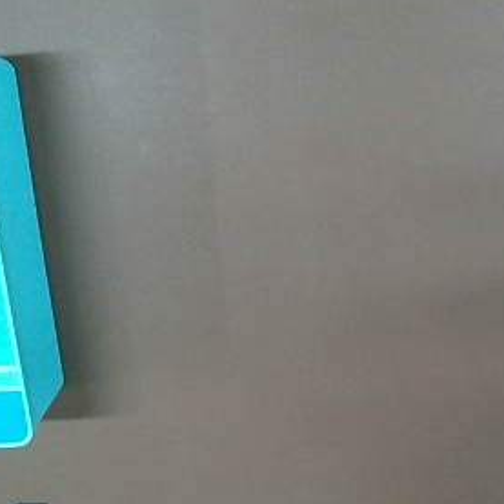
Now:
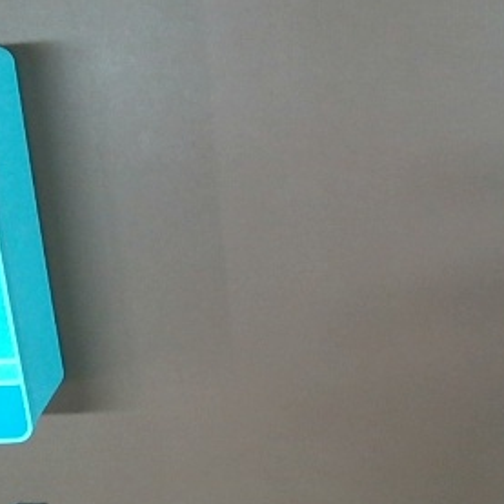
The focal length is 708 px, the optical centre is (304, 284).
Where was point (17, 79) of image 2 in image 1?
[18, 89]
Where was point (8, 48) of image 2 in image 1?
[9, 59]
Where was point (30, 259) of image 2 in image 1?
[30, 266]
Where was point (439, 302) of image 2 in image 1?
[434, 307]
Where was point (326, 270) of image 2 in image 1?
[323, 275]
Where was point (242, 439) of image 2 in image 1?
[241, 444]
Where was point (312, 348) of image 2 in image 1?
[309, 353]
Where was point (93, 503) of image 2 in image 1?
out of view
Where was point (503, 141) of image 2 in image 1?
[495, 147]
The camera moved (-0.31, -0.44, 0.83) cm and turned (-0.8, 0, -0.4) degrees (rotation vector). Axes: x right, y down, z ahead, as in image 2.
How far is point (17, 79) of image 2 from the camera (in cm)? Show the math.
In image 1: (18, 89)
Lens distortion: small
Without the rotation = (18, 89) rotated by (0.8, 0, 0.4) degrees = (18, 76)
Shift in y = 76 - 79 = -3 px, too small to triangulate
Depth ≈ 59.1 cm
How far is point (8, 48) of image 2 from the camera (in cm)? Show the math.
In image 1: (9, 59)
Lens distortion: small
Without the rotation = (9, 59) rotated by (0.8, 0, 0.4) degrees = (9, 46)
Shift in y = 46 - 48 = -2 px, too small to triangulate
Depth ≈ 58.7 cm
